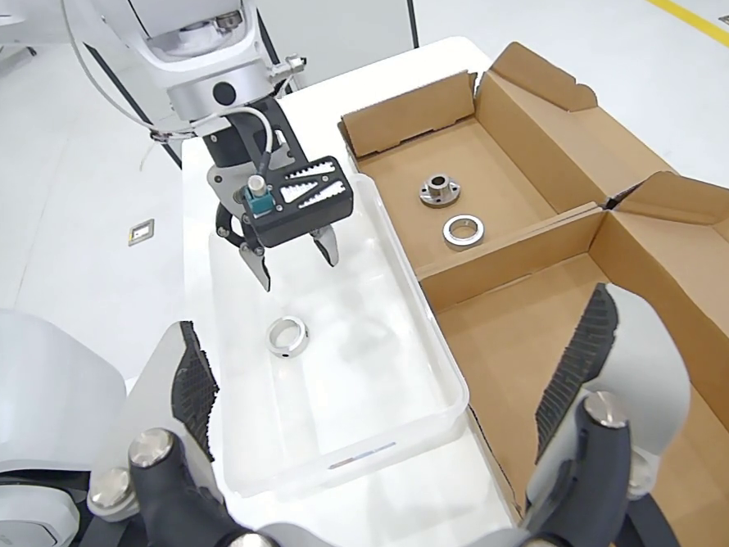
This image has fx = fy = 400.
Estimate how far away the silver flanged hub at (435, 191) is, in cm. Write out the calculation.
Actual size ≈ 5.4 cm
Endpoints: (419, 191), (459, 191)
Apparent size = 459 - 419 = 40 px
Depth = focal length * actual size / apparent size = 400 * 5.4 / 40 = 54.0 cm
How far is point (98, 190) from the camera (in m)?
1.909
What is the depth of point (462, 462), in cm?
36.1
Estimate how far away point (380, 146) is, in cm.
61.1
